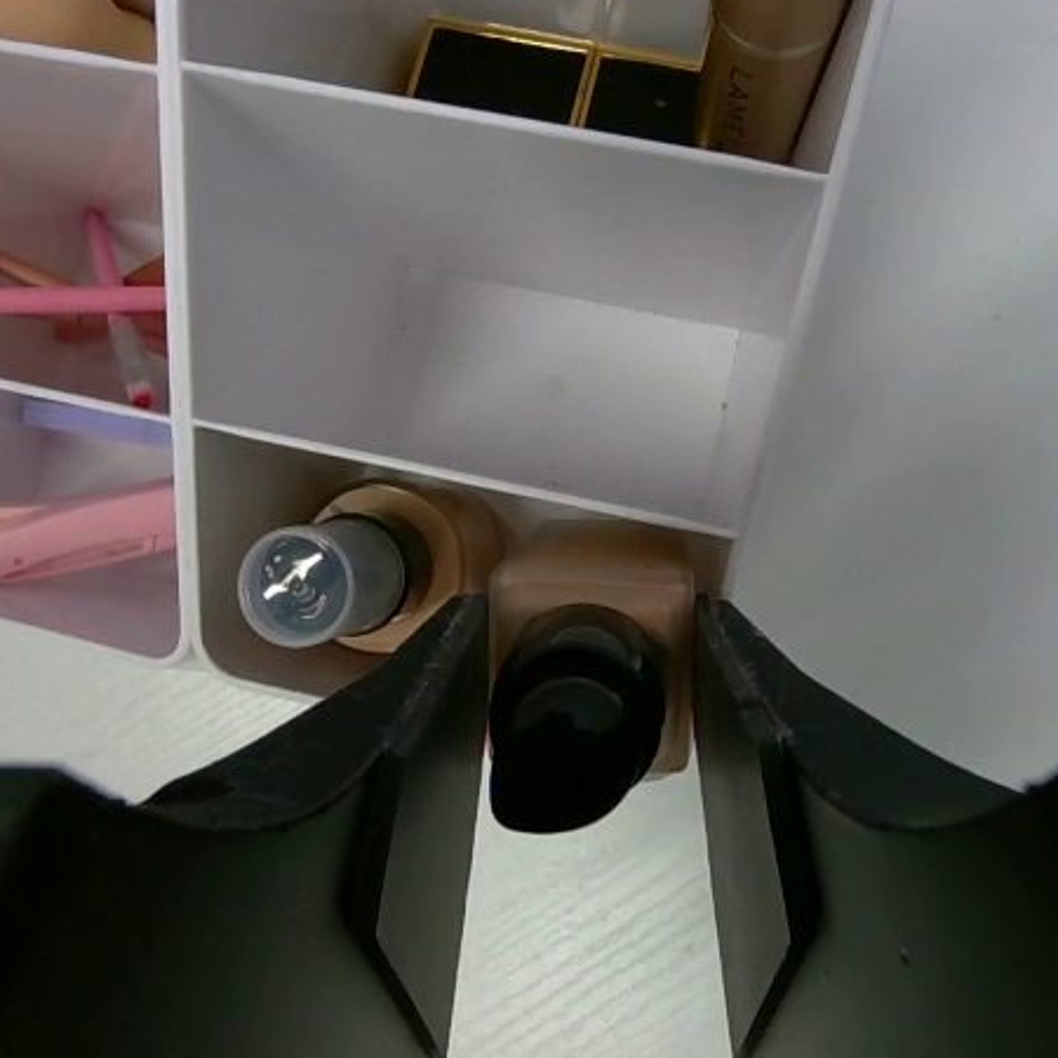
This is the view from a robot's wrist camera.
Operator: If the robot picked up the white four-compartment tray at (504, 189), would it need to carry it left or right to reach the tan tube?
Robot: right
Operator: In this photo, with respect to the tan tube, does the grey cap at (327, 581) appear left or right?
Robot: left
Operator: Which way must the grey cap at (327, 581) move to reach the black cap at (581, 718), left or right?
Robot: right
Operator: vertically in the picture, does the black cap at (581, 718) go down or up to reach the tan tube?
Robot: up
